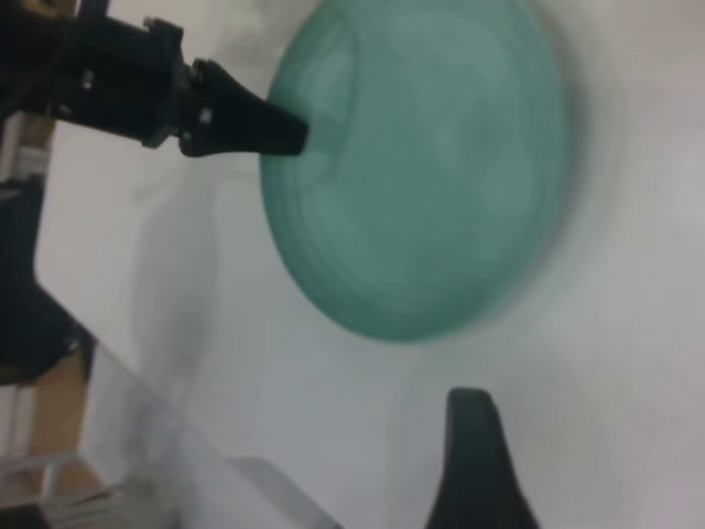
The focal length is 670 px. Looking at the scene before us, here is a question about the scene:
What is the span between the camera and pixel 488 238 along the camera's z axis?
34.0 cm

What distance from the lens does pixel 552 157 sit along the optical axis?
319 mm

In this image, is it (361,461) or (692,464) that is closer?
(692,464)

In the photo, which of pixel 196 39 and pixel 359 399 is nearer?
pixel 359 399

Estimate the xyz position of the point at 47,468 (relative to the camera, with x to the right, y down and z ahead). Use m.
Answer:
(-0.646, 0.431, 1.465)

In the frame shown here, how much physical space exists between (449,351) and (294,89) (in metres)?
0.199

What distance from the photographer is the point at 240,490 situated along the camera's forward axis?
1.091 m

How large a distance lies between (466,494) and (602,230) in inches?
9.50

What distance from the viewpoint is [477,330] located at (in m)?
0.346

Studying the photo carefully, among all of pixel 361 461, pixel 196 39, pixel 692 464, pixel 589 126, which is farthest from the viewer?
pixel 196 39

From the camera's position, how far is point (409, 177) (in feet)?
1.240

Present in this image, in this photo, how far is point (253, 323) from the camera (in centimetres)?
47.8

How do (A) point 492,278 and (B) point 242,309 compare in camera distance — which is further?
(B) point 242,309

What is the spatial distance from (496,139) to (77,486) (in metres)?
1.344

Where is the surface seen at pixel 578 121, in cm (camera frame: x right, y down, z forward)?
(10.8, -6.9, 31.4)

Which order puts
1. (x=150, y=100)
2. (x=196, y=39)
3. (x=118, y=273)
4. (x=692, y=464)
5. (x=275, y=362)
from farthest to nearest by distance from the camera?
(x=118, y=273) > (x=196, y=39) > (x=275, y=362) > (x=150, y=100) > (x=692, y=464)

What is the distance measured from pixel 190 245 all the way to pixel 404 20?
10.04 inches

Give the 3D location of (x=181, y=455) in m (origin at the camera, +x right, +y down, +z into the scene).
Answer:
(-0.297, 0.333, 1.210)

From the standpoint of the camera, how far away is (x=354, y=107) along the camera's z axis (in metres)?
0.410

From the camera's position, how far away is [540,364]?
1.053ft

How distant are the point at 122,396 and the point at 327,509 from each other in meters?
1.061

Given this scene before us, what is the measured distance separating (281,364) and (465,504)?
0.374 metres

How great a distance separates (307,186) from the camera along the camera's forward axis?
43.2 centimetres
